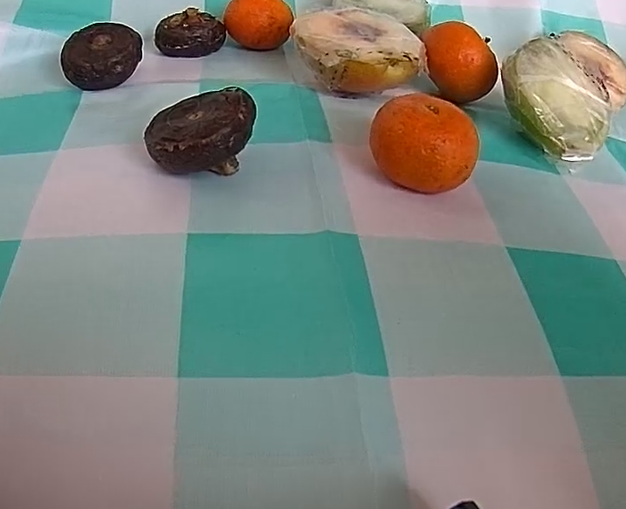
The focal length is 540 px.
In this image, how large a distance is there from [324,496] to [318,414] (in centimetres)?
2.2

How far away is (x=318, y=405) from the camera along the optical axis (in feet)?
0.430

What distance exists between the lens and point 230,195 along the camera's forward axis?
0.189 meters

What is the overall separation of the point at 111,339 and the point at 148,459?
0.038 metres

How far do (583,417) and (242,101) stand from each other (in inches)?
6.04

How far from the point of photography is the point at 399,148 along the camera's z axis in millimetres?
191

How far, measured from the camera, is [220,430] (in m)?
0.122

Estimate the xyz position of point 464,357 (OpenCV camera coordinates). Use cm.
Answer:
(4.4, 2.8, 15.0)

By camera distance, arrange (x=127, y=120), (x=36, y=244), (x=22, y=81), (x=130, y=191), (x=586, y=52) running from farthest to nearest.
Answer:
(x=586, y=52), (x=22, y=81), (x=127, y=120), (x=130, y=191), (x=36, y=244)

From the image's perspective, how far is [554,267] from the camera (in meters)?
0.187

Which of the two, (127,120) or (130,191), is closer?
(130,191)

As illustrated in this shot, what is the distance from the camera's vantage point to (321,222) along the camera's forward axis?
0.602 feet

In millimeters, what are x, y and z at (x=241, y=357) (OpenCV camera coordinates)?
(-19, 27, 139)

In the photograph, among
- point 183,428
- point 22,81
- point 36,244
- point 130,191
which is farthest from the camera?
point 22,81

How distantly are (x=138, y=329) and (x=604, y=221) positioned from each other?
0.200m

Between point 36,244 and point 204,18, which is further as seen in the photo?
point 204,18

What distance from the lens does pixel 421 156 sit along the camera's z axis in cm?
18.8

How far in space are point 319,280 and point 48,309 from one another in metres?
0.081

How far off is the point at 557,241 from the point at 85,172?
18.5 centimetres

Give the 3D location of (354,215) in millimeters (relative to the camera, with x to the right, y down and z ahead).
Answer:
(15, -14, 189)

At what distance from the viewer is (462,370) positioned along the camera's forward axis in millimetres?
146

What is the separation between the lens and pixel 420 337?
6.01 inches

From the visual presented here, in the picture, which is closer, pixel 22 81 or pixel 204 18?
pixel 22 81
